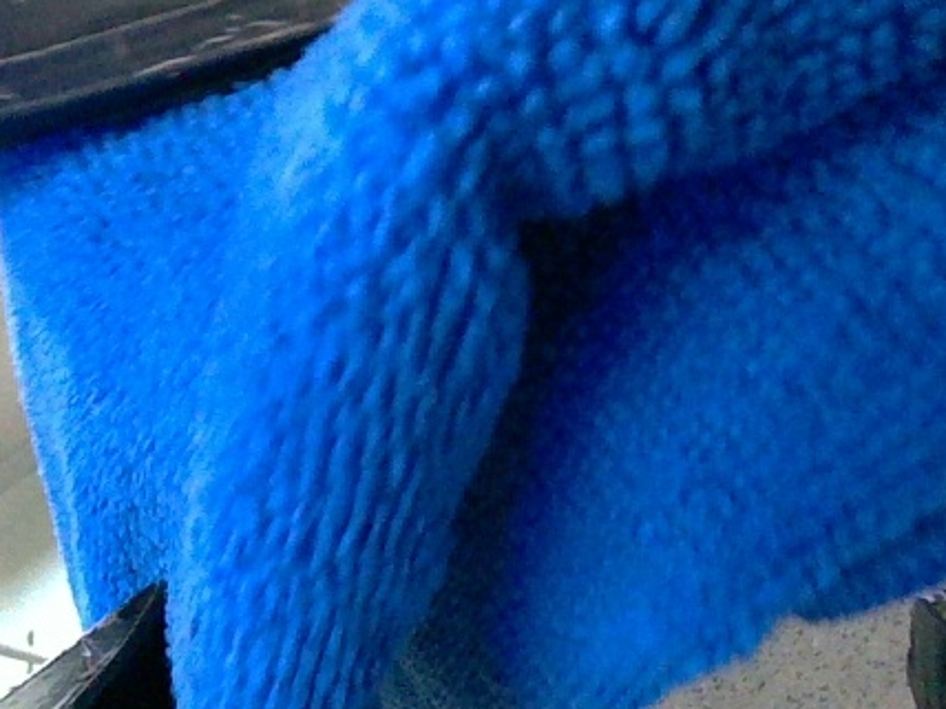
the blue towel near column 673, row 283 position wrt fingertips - 0.008 m right / 0.047 m up / 0.017 m back
